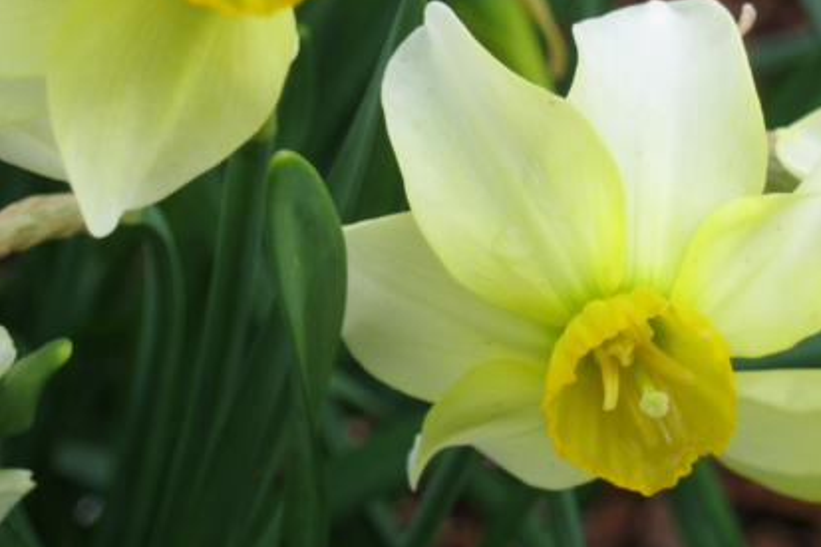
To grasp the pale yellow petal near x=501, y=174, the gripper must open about 0.9 in.
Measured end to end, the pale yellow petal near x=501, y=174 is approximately 1.4 in.
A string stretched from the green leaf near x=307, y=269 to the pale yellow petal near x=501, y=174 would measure 1.0 in.
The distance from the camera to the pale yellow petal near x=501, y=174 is 7.5 in.
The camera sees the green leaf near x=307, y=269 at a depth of 7.3 in.
